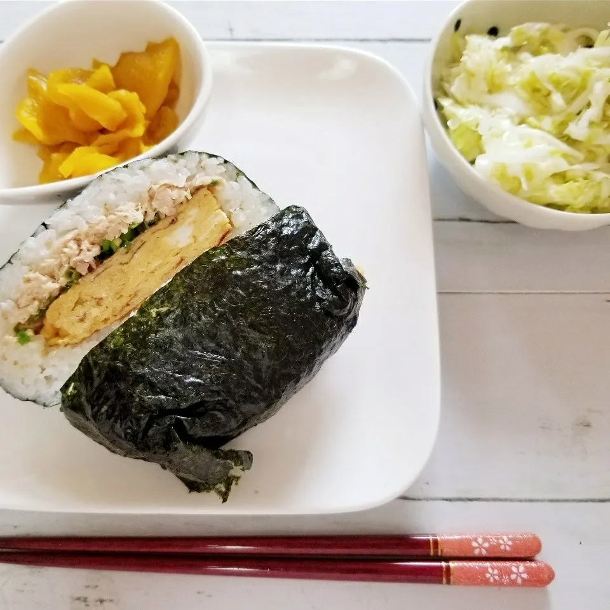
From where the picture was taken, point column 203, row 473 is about 29.3 centimeters away.
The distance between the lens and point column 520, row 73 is 33.3 centimeters.
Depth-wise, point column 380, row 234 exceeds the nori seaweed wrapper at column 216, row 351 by 5.1 centimeters.
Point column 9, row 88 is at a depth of 32.6 centimeters.
